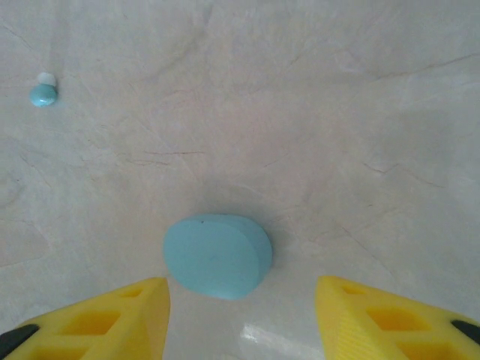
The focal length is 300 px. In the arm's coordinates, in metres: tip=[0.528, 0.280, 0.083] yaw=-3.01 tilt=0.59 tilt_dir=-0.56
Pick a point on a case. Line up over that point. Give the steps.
Case: at (218, 256)
Going straight down, the gripper lands at: (299, 238)
Gap right in the image ≈ -0.034 m
Gap up in the image ≈ -0.008 m
Image right, in the arm's axes = (cos(yaw), sin(yaw)) = (cos(-3.01), sin(-3.01)) = (-0.991, -0.131)
Image up, in the arm's axes = (-sin(yaw), cos(yaw)) = (0.131, -0.991)
Move = gap right * image right + gap up * image up = -0.034 * (-0.991, -0.131) + (-0.008) * (0.131, -0.991) = (0.033, 0.012) m
New position = tip + move = (0.528, 0.280) + (0.033, 0.012) = (0.561, 0.292) m
Distance to move = sqrt(0.033^2 + 0.012^2) = 0.035 m
Lined up to begin with (within 0.02 m)? 0.035 >= 0.02, so no
